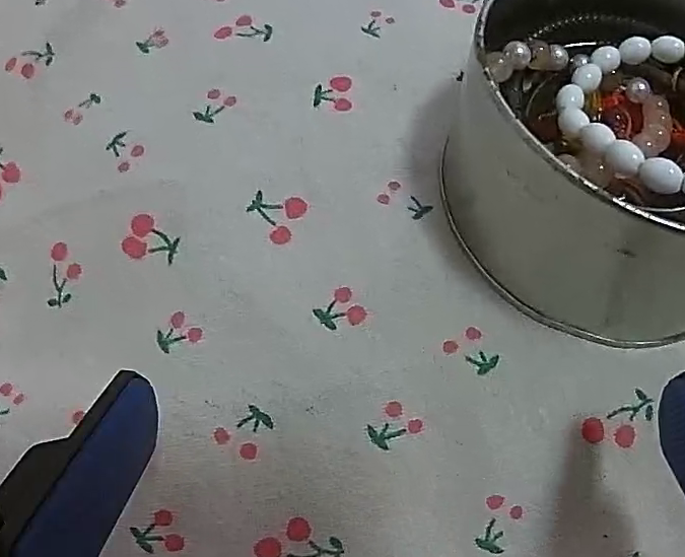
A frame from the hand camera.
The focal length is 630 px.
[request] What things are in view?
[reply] metal tin, beads, cherry-print cloth, gripper fingers
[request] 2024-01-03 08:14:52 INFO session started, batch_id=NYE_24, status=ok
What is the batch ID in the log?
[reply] The batch ID is NYE_24.
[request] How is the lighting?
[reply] The lighting is rather dim, with soft shadows on the surface.
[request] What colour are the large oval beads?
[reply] white
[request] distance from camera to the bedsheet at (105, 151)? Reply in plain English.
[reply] The camera sees the bedsheet at (105, 151) at a depth of 17.5 centimetres.
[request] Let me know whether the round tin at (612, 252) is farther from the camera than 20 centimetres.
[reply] no
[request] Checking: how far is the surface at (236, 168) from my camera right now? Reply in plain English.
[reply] Seen from the camera, the surface at (236, 168) lies at a depth of 16.8 centimetres.
